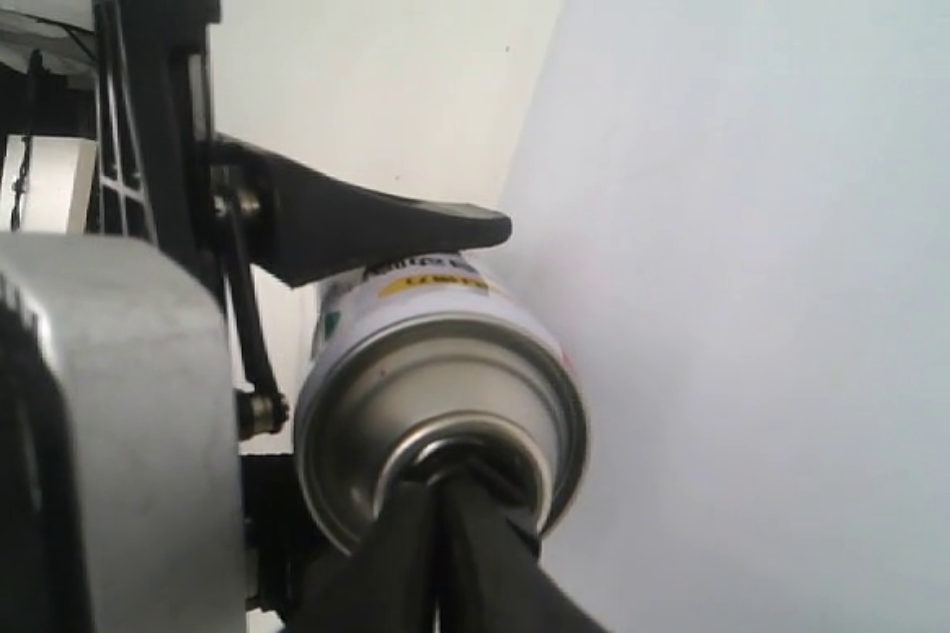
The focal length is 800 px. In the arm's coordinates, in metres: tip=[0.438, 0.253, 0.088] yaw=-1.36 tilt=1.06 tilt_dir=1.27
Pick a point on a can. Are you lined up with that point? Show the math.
Can: at (436, 379)
Spot straight below the gripper: (818, 544)
Error right in the image ~ -0.016 m
Error up in the image ~ 0.032 m
Image right, in the arm's axes = (cos(yaw), sin(yaw)) = (cos(-1.36), sin(-1.36)) = (0.209, -0.978)
Image up, in the arm's axes = (-sin(yaw), cos(yaw)) = (0.978, 0.209)
Move = error right * image right + error up * image up = -0.016 * (0.209, -0.978) + 0.032 * (0.978, 0.209) = (0.028, 0.022) m
Goal = tip + move = (0.438, 0.253) + (0.028, 0.022) = (0.466, 0.275) m
Distance to move = sqrt(0.028**2 + 0.022**2) = 0.036 m
Lined up (within 0.02 m)? 0.036 >= 0.02, so no
